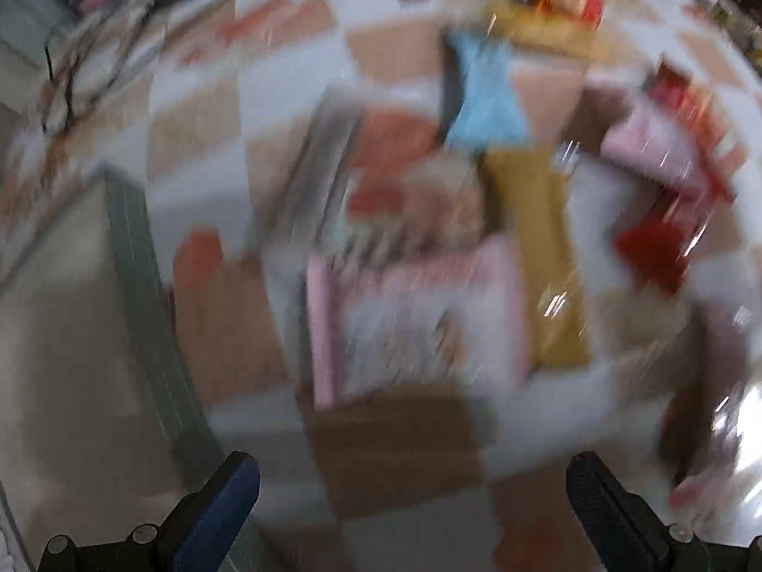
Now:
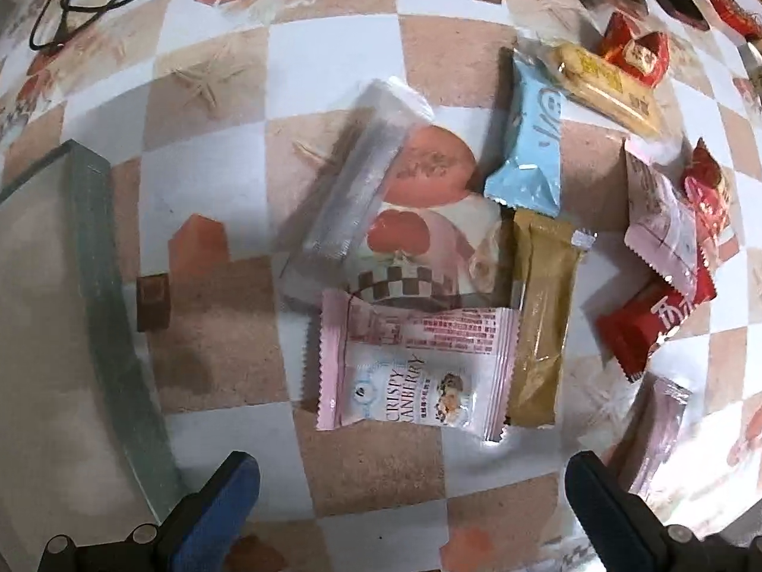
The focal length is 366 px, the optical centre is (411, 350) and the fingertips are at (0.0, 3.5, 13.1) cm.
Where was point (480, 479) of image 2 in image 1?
[521, 453]
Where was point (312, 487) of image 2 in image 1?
[327, 485]
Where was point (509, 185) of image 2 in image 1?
[471, 132]
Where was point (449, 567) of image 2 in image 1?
out of view
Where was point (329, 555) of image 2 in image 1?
[360, 571]
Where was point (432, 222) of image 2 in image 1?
[406, 181]
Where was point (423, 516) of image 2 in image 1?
[463, 509]
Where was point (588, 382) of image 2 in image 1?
[616, 316]
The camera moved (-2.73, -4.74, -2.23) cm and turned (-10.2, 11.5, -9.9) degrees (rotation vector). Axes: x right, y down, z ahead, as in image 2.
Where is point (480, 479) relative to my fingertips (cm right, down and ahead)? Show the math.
Same point in image 1: (521, 453)
Lens distortion: small
With the camera's turn undone = (521, 453) rotated by (10.2, -11.5, 9.9) degrees = (430, 393)
Shift in y = 393 - 479 = -86 px
Pixels from centre = 393 - 350 = 43 px
Depth = (focal length × move down - pixels from centre × move ahead) / shift = (366 × (-4.74) - 43 × (-2.23)) / (-86) = (-1734.84 - (-95.89)) / (-86) = -1638.95 / (-86) = 19.1 cm
Right of the camera ≈ 3.8 cm
Down from the camera ≈ 7.1 cm
From the fingertips = (right, down, depth) - fingertips = (3.8, 7.1, 19.1) - (0.0, 3.5, 13.1) = (3.8, 3.6, 6.0) cm
Between the fingers? no
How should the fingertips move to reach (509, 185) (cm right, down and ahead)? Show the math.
Same point in image 1: (471, 132)
Lens distortion: too large to triangulate
Depth by eye ≈ 15.3 cm
Right of the camera ≈ 4.5 cm
Down from the camera ≈ -7.7 cm
From the fingertips = (right, down, depth) - fingertips = (4.5, -7.7, 15.3) - (0.0, 3.5, 13.1) = (4.5, -11.2, 2.2) cm
Between the fingers? no
